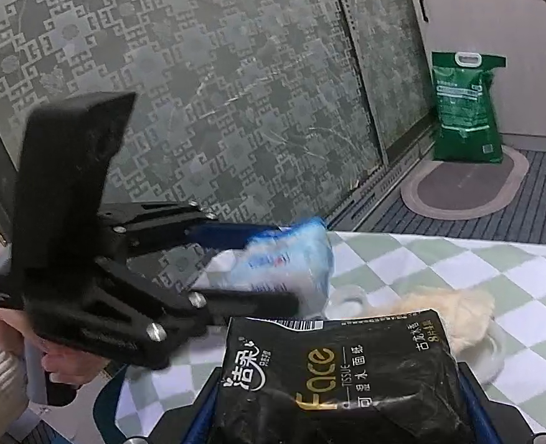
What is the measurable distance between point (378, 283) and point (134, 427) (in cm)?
20.4

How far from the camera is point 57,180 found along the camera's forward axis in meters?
0.143

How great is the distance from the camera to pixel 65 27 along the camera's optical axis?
494 millimetres

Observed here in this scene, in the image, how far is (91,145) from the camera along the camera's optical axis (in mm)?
161

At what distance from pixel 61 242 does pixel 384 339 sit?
0.479 ft

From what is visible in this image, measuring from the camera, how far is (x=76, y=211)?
16.6cm

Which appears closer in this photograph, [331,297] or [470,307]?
[470,307]

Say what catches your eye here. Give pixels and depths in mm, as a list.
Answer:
- black tissue pack (341, 397): 88 mm

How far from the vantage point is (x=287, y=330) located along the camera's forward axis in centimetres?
11.9

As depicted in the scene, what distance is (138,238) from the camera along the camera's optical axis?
22.0 cm

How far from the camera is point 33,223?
0.147m

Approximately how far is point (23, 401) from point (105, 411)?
1.047ft

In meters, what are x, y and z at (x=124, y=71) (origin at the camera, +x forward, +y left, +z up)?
(0.586, 0.260, 0.259)

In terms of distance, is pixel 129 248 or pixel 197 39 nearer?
pixel 129 248

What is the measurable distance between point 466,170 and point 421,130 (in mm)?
277

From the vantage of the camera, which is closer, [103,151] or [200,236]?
[103,151]

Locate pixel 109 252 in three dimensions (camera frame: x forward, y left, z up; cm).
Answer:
(19.0, 8.8, -1.4)

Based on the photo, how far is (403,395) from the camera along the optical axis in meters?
0.085
